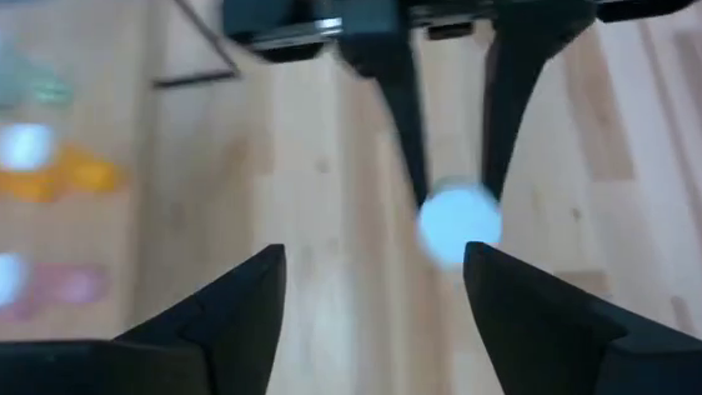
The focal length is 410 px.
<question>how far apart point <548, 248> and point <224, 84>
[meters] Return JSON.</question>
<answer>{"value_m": 0.364}</answer>
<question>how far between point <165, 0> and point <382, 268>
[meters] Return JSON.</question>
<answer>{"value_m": 0.415}</answer>
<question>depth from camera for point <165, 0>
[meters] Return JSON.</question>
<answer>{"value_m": 0.483}</answer>
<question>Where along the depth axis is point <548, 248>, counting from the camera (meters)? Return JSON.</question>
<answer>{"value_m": 0.353}</answer>
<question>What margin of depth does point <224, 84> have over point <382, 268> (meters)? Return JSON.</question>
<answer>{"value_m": 0.072}</answer>
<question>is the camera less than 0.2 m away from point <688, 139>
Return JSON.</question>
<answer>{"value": false}</answer>
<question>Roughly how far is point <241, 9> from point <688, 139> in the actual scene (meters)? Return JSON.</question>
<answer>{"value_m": 0.397}</answer>
